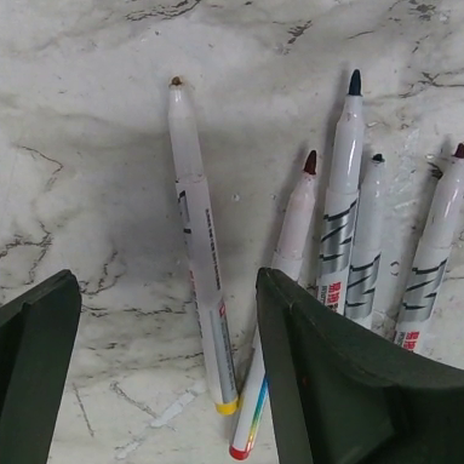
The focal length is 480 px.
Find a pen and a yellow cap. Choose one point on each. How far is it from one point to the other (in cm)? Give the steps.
Pen: pixel (192, 188), depth ≈ 15.5 cm
Yellow cap: pixel (224, 407), depth ≈ 19.0 cm
Difference in the image plane ≈ 8.7 cm
Depth difference = 19.0 − 15.5 = 3.5 cm
Distance = √(difference in the image plane² + depth difference²) = √(8.7² + 3.5²) = 9.4 cm
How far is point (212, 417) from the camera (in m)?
0.20
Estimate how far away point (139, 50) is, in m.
0.14
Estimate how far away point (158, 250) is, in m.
0.17
